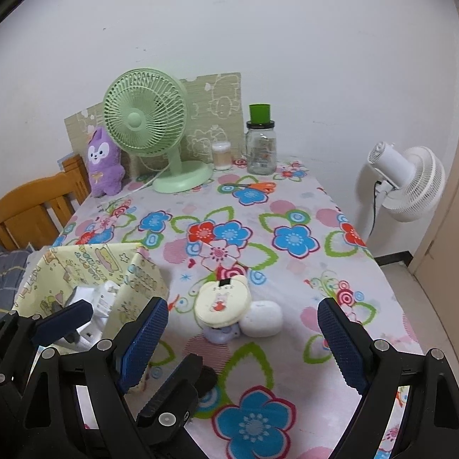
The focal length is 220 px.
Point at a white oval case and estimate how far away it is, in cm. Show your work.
Location: (263, 318)
Endpoints: (240, 320), (283, 318)
Size in the image = sqrt((283 - 240)^2 + (320 - 318)^2) = 43 px
Physical size ≈ 5.0 cm
Depth = focal length * physical size / size in the image = 220 * 5.0 / 43 = 25.6 cm
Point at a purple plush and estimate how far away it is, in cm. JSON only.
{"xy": [104, 162], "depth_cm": 50.9}
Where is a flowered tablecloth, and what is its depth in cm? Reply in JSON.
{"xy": [297, 371], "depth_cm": 20.4}
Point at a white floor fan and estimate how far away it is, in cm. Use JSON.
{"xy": [410, 184], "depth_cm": 52.0}
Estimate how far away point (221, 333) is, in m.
0.238
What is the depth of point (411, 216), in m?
0.528
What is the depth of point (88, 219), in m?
0.477
